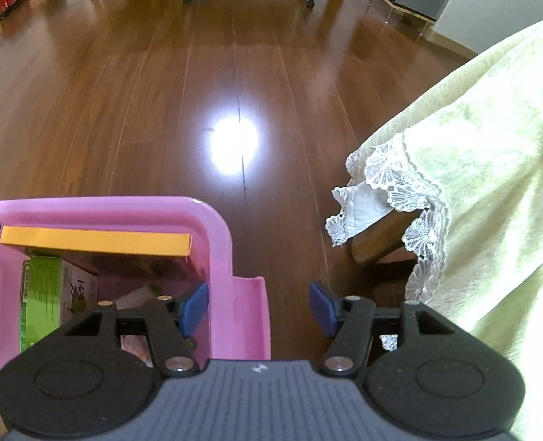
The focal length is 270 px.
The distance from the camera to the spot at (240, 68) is 27 in.
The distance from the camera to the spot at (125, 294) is 10 in.
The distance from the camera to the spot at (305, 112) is 26 in.
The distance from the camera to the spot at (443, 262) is 8 in.
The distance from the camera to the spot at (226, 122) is 24 in.
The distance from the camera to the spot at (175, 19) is 31 in.
